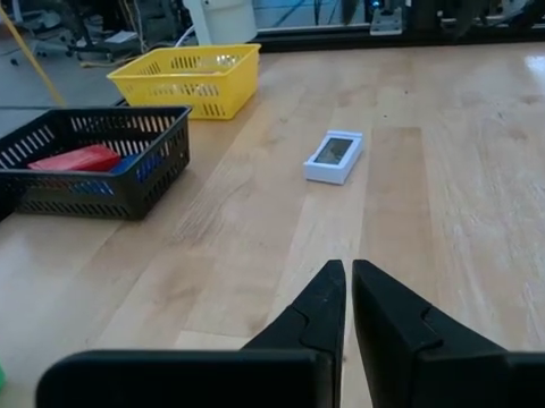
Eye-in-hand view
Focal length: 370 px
does the spot at pixel x=391, y=266 exceed 4 in in distance from the camera
yes
Locate a screen with one point.
x=334, y=158
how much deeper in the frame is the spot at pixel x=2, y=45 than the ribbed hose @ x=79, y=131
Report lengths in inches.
This image doesn't seem to have a ribbed hose in it.
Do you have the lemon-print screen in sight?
no
Distance of the spot at pixel x=23, y=156 from the lens (inches)?
approximately 13.8 in
